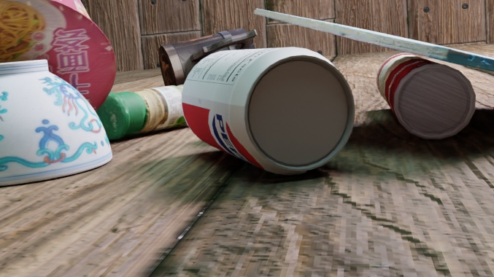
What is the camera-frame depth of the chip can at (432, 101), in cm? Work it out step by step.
Edge pixels: (379, 92), (475, 92)
Physical span across the view ≈ 7.7 cm
Span in the image = 475 - 379 = 96 px
Focal length ≈ 670 px
Distance = focal length · physical span / span in the image = 670 · 7.7 / 96 = 53.7 cm
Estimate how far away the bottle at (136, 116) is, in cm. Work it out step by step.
Edge pixels: (99, 118), (182, 107)
Physical span across the view ≈ 7.5 cm
Span in the image = √((182 - 99)² + (118 - 107)²) = 84 px
Distance = focal length · physical span / span in the image = 670 · 7.5 / 84 = 59.8 cm
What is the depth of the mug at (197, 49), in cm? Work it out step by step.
Edge pixels: (160, 67), (254, 45)
Physical span across the view ≈ 12.1 cm
Span in the image = √((254 - 160)² + (67 - 45)²) = 97 px
Distance = focal length · physical span / span in the image = 670 · 12.1 / 97 = 83.6 cm
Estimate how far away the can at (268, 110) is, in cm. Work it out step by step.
Edge pixels: (182, 110), (354, 110)
Physical span across the view ≈ 10.6 cm
Span in the image = 354 - 182 = 172 px
Distance = focal length · physical span / span in the image = 670 · 10.6 / 172 = 41.3 cm
